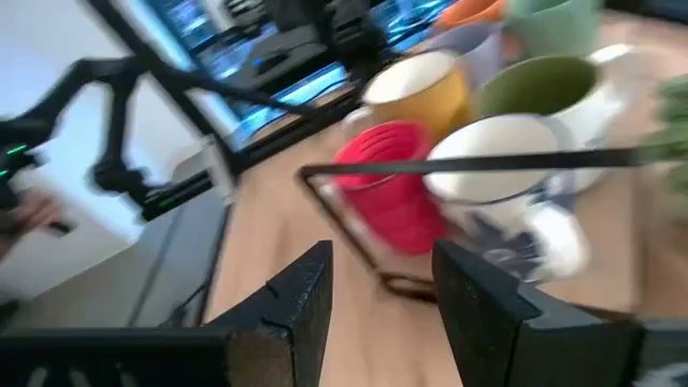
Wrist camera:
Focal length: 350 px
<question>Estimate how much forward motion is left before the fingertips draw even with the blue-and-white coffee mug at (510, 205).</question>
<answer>It's 76 mm.</answer>
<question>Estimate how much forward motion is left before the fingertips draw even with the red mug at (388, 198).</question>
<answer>It's 138 mm.</answer>
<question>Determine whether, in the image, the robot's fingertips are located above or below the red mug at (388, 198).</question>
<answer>The robot's fingertips appear below the red mug at (388, 198) in the image.</answer>
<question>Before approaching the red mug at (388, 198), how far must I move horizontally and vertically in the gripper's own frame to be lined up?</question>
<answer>Shift 17 mm right and 36 mm down.</answer>
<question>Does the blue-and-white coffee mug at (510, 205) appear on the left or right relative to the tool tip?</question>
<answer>For the blue-and-white coffee mug at (510, 205), it's right.</answer>
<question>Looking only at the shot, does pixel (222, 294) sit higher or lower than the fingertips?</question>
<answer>Pixel (222, 294) is lower in the shot.</answer>
